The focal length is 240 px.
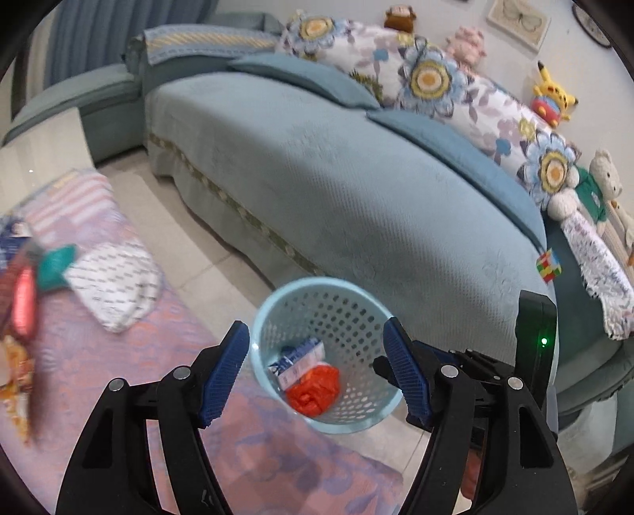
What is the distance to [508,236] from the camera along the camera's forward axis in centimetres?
44.5

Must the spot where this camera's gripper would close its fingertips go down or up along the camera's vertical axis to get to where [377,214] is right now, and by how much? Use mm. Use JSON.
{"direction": "up", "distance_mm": 112}

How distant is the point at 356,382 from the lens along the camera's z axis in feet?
1.537

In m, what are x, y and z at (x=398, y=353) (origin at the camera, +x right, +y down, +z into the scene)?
(0.034, 0.038, 0.093)

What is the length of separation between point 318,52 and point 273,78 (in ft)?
0.823

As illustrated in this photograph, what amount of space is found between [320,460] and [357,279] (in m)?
0.368

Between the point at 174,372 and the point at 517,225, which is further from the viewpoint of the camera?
the point at 517,225

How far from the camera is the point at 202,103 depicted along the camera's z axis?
0.489 meters

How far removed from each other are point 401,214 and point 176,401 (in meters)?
0.387

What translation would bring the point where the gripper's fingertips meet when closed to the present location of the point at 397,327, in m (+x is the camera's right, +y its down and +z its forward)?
(0.036, -0.006, -0.028)

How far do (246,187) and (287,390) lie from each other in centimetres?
44.6

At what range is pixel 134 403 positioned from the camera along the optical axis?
5.5 centimetres

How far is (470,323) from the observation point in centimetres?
37.0

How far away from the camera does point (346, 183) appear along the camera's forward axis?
1.297 ft

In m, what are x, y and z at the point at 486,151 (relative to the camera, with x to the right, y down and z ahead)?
(0.567, -0.370, 0.614)

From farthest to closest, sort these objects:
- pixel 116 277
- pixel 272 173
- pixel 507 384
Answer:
pixel 272 173 > pixel 116 277 > pixel 507 384

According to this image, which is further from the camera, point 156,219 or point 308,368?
point 156,219

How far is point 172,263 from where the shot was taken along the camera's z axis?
0.630m

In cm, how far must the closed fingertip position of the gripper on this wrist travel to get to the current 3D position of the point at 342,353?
44.5

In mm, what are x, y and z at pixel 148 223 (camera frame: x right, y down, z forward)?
(-577, -133, 684)

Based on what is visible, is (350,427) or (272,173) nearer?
(350,427)

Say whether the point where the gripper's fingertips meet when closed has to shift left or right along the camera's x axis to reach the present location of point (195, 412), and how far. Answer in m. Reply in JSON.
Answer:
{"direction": "left", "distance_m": 0.037}

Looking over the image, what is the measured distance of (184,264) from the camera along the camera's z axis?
644 millimetres

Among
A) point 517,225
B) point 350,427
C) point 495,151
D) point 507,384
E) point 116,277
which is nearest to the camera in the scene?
point 507,384

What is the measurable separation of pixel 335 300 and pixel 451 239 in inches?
9.60

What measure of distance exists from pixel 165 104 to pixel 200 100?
22.6 centimetres

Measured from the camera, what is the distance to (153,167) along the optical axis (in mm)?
779
